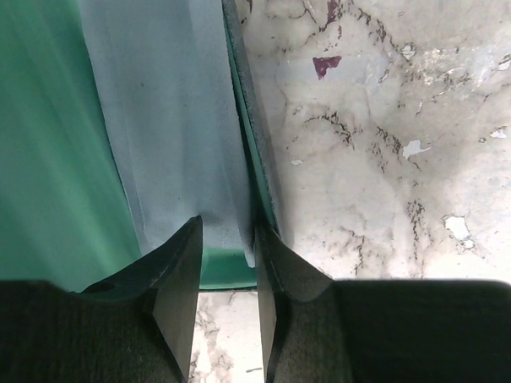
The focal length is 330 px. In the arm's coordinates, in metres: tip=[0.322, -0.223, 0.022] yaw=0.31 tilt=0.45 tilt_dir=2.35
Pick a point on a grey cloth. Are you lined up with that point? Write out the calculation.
Grey cloth: pixel (153, 31)
Where the gripper would land: (230, 222)
Offset right in the picture ≈ -0.025 m
Offset up in the picture ≈ 0.079 m
Picture right, in the arm's axes = (cos(yaw), sin(yaw)) = (cos(0.31), sin(0.31)) = (0.952, 0.305)
Picture up, in the arm's axes = (-sin(yaw), cos(yaw)) = (-0.305, 0.952)
Move = offset right · picture right + offset up · picture up = -0.025 · (0.952, 0.305) + 0.079 · (-0.305, 0.952) = (-0.048, 0.068) m
Target = tip + move = (0.322, -0.223) + (-0.048, 0.068) = (0.274, -0.155) m
Length of the move = √((-0.048)² + 0.068²) = 0.083 m
Lined up (within 0.02 m)? 0.083 ≥ 0.02, so no
